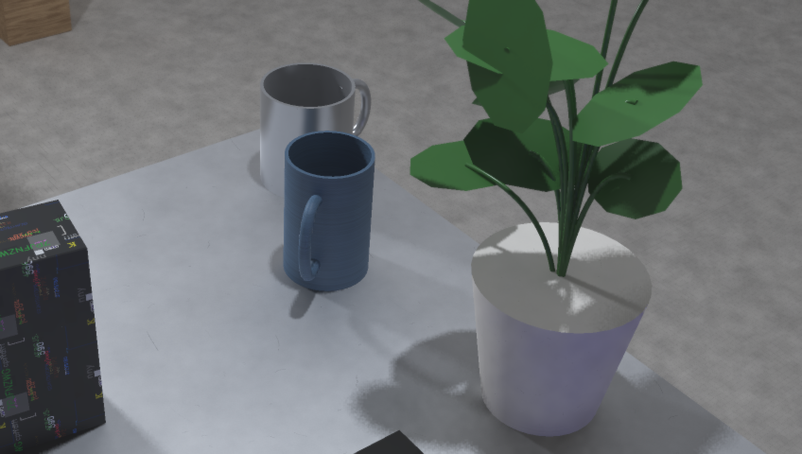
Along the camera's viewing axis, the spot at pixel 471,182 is 859 mm out.
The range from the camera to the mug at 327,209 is 970 mm.
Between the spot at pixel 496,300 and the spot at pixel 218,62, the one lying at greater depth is the spot at pixel 218,62.
